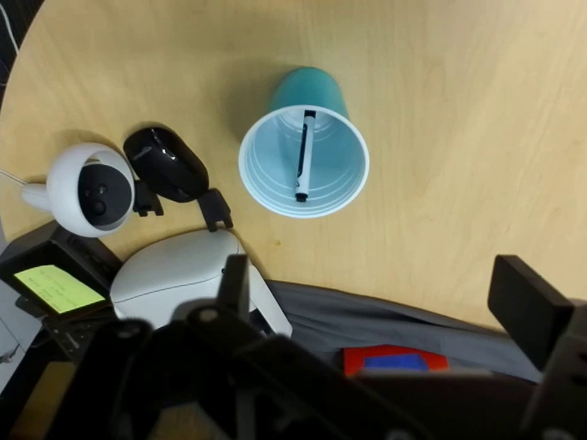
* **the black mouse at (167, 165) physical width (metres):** 0.057
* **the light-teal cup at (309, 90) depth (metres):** 0.351
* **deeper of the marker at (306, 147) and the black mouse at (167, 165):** black mouse
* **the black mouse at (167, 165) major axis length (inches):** 3.5
